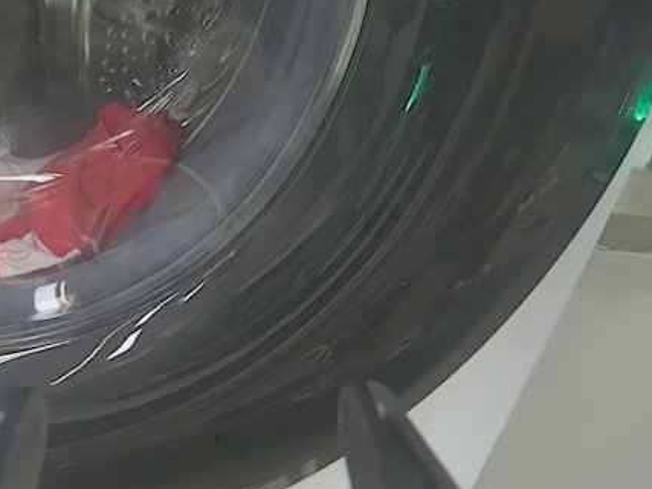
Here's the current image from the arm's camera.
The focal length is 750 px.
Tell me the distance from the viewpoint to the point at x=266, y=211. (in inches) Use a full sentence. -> From where the picture was taken, the point at x=266, y=211 is about 12.1 in away.
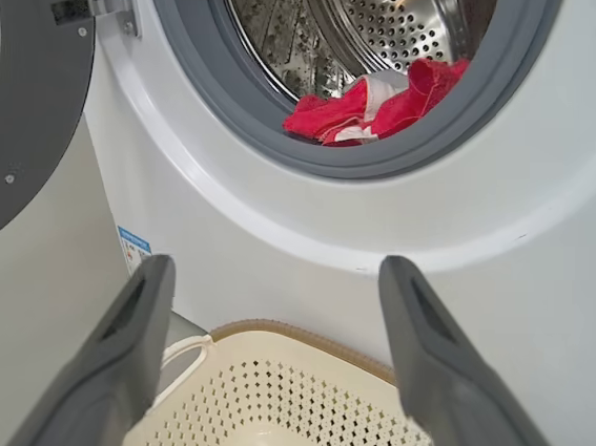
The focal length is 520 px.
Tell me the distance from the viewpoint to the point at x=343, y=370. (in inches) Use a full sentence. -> From where the picture was taken, the point at x=343, y=370 is about 19.8 in away.
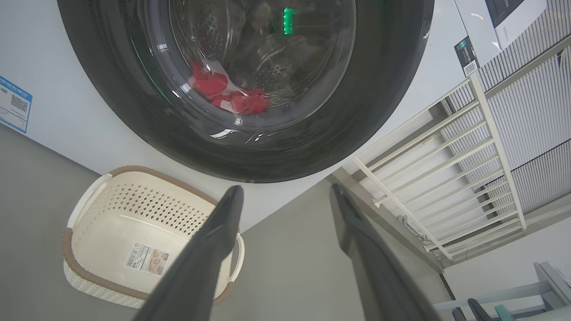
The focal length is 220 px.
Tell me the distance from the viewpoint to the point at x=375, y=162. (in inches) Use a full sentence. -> From where the picture was taken, the point at x=375, y=162 is about 68.2 in away.
